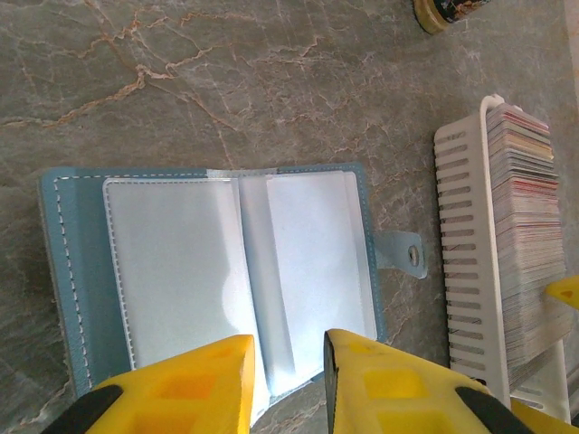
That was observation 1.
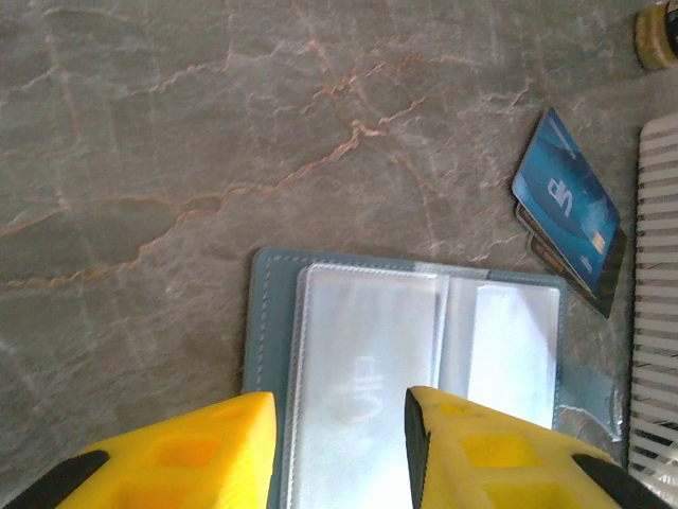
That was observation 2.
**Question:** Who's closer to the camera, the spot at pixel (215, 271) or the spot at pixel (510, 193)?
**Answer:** Closer: the spot at pixel (215, 271)

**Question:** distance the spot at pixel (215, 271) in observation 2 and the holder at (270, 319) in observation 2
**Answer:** 20 millimeters or so.

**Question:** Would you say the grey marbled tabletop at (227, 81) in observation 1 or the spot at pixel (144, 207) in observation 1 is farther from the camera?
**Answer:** The grey marbled tabletop at (227, 81) in observation 1 is deeper.

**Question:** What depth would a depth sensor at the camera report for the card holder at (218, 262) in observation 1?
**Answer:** I'd estimate 139 millimeters.

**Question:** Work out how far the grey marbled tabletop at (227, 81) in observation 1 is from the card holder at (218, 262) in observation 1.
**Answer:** approx 82 millimeters

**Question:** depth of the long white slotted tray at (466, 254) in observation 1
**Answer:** I'd say 236 millimeters.

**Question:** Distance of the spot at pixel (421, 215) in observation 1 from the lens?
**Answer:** Estimated at 247 millimeters.

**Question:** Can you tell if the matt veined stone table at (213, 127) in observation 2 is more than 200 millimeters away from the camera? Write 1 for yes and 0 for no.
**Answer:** 0

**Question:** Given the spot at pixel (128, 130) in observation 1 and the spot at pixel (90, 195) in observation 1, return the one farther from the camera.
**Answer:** The spot at pixel (128, 130) in observation 1 is deeper.

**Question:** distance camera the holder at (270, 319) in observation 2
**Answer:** 119 millimeters from the camera.

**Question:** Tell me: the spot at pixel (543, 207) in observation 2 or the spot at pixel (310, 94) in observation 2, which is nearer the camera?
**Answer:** The spot at pixel (310, 94) in observation 2, it seems.

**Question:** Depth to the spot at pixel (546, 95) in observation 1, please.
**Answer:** 455 millimeters.

